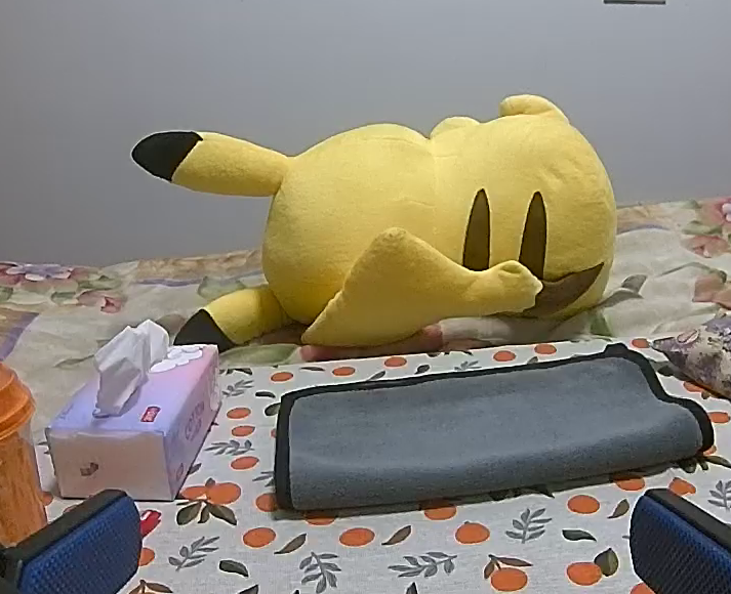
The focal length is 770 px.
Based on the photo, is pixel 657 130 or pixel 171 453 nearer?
pixel 171 453

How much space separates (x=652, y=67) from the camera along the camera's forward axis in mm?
1799

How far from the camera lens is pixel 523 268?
0.753 m

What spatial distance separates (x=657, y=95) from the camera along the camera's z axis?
71.69 inches

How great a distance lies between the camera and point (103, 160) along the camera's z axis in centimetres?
183.0

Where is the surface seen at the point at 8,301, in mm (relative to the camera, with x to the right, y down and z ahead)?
(-476, 4, 941)

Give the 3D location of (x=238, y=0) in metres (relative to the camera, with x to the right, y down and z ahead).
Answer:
(-0.309, -0.715, 1.727)

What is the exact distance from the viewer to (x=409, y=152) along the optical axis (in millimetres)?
811

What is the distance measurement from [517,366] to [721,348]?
0.597 ft

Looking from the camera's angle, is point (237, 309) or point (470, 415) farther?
point (237, 309)

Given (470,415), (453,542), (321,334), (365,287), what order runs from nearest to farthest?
(453,542) → (470,415) → (365,287) → (321,334)

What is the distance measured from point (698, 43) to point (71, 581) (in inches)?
79.87

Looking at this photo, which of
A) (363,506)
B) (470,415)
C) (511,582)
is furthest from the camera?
(470,415)

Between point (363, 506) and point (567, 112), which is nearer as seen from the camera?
point (363, 506)

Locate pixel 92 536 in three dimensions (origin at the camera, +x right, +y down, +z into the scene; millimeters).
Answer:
(-45, 39, 115)

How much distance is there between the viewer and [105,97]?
70.12 inches

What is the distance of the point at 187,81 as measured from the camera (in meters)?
1.780

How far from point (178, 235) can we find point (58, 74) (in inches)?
20.55

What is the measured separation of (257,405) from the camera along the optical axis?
64.4cm

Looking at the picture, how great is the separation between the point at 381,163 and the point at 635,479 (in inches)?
17.31

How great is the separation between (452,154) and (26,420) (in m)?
0.569

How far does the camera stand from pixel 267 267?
821mm

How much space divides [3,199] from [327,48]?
927 millimetres
